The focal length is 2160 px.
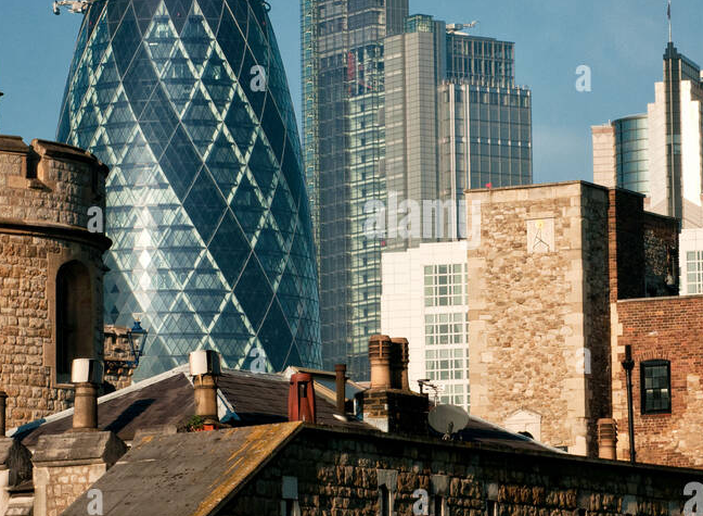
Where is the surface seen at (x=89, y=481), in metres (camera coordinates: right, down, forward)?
(-3.56, 3.04, 29.47)

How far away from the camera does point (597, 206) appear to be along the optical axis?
211 feet

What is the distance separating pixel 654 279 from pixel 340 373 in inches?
1055

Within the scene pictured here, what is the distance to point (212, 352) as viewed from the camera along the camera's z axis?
36.8m

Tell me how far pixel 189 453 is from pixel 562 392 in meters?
35.7

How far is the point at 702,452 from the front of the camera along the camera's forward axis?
59711mm

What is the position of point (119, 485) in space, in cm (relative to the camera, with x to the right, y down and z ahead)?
(-299, 293, 2800)

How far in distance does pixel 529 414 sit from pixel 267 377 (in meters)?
19.8

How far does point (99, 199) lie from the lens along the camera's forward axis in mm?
44890

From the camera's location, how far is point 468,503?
30565 mm

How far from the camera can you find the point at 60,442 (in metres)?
30.1

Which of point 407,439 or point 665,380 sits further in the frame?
point 665,380

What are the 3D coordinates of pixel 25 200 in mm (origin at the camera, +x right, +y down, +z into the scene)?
(-6356, -1121, 42426)

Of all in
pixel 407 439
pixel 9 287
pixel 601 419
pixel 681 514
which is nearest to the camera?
pixel 407 439

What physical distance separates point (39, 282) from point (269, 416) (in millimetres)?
5938

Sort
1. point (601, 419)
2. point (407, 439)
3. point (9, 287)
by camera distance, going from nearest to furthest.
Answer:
point (407, 439) → point (9, 287) → point (601, 419)

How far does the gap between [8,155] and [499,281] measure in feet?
81.9

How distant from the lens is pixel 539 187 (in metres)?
63.8

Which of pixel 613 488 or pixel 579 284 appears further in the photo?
pixel 579 284

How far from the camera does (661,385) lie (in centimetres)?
6144

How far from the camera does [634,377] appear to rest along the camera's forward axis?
204 feet

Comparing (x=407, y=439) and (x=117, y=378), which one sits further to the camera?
(x=117, y=378)

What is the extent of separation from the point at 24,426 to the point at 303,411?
8615 mm
